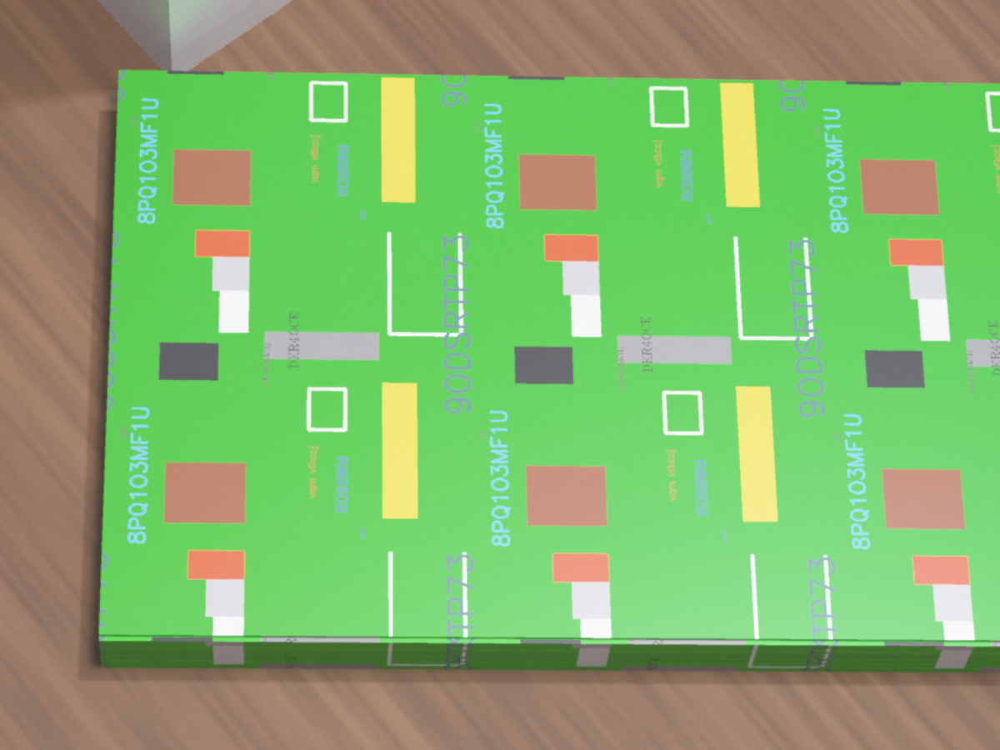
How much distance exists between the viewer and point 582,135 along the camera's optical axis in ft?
2.739

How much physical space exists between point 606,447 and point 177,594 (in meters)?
0.101

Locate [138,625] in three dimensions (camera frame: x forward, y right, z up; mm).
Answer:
(774, -78, -54)

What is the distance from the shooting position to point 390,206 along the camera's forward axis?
82.3 cm

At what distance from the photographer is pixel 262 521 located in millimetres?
786

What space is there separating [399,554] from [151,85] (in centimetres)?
13.2

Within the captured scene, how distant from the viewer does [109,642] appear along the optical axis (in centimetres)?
77.4

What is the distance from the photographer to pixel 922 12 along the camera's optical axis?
2.872 ft

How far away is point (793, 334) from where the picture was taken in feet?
2.673

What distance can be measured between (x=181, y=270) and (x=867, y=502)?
0.163m

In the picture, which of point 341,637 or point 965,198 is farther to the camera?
point 965,198

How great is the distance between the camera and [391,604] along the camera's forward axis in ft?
2.556

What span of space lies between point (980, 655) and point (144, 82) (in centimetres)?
23.3

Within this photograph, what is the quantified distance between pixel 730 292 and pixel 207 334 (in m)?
0.119

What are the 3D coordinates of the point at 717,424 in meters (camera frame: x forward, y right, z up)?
(0.803, 0.049, -0.011)

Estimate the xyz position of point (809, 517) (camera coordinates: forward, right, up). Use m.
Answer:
(0.794, 0.069, -0.031)

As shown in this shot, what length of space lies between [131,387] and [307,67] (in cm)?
10.3

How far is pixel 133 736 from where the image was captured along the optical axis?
78.0 cm

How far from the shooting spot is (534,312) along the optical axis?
0.813m
